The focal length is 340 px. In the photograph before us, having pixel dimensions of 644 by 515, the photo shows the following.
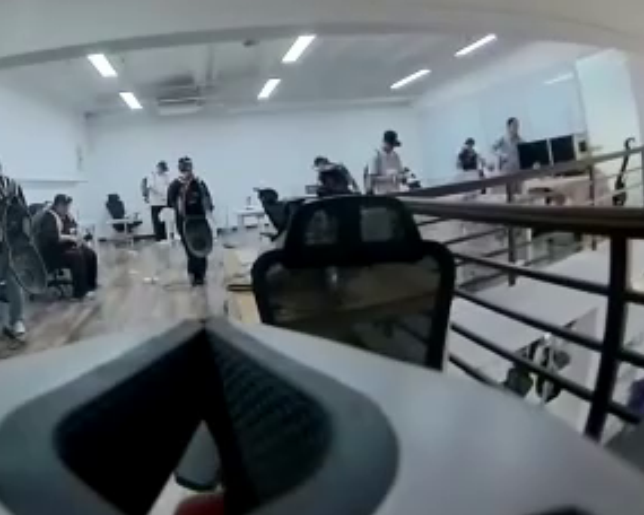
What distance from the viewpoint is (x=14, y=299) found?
227.6 centimetres

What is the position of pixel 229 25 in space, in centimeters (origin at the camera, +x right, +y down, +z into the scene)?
(-48.3, -136.3, 168.4)

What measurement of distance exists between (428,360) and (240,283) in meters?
0.885

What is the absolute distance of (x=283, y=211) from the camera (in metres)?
3.188

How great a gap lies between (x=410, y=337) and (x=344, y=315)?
18.0cm

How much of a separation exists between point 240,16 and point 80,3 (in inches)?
40.97

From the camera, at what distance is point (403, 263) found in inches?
37.73

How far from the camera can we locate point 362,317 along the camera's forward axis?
3.200ft

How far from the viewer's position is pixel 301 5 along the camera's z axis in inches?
71.60

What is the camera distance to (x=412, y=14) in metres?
2.132

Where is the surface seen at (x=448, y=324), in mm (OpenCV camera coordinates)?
(328, 178, 960)

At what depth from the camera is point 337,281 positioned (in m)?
0.970

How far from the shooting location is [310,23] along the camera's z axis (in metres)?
1.874

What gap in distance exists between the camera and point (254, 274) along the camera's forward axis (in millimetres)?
966

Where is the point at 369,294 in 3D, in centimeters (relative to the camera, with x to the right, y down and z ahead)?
(12.4, 9.8, 97.1)
